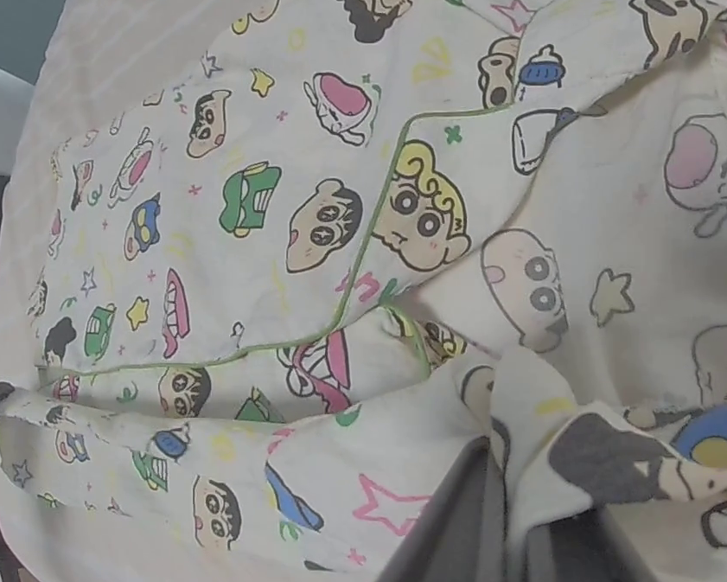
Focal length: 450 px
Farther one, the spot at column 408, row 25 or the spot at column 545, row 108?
the spot at column 408, row 25
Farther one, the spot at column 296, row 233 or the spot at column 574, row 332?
the spot at column 296, row 233
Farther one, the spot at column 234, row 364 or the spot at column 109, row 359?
the spot at column 109, row 359
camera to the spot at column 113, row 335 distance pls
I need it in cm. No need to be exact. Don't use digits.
thirty-two centimetres
